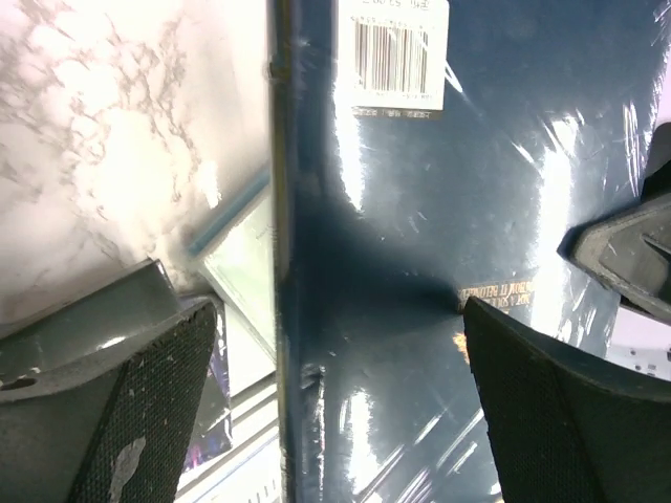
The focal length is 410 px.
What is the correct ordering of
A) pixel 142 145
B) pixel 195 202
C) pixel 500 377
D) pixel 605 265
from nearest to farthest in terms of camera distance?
pixel 500 377
pixel 605 265
pixel 142 145
pixel 195 202

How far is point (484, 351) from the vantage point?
0.121 m

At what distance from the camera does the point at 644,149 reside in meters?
0.167

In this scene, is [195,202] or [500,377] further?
[195,202]

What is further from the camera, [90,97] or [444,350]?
[90,97]

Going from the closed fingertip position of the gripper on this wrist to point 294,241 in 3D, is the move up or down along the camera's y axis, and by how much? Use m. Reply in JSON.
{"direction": "up", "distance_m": 0.022}

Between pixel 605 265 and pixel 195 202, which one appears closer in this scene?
pixel 605 265

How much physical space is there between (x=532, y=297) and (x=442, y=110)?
3.27 inches

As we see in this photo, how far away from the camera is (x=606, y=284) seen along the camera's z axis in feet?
0.572

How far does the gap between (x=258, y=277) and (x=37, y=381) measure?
30.0 centimetres

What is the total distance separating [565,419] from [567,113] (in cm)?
11.1

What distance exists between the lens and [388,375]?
14.0cm

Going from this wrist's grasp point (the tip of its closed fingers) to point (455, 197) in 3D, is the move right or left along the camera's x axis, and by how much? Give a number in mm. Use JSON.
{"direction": "right", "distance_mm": 39}

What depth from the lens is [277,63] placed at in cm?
10.5

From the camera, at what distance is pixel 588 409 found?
0.070 m

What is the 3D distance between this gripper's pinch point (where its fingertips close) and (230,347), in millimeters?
279

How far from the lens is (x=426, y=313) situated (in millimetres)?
140

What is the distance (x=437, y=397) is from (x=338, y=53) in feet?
0.397

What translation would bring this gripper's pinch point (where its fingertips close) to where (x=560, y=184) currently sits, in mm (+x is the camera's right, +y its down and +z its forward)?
(83, -44, 3)

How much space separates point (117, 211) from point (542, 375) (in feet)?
1.039

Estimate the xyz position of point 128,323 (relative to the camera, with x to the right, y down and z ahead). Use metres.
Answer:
(-0.140, 0.046, 0.267)

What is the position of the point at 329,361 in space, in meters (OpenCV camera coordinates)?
(-0.004, 0.034, 0.129)

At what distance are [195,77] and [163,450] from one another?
33.6 centimetres

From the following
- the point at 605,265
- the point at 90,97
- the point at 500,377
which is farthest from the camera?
the point at 90,97

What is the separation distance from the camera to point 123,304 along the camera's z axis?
0.871ft

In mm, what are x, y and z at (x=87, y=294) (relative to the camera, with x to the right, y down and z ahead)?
(-161, 27, 259)

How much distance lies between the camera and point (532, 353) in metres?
0.092
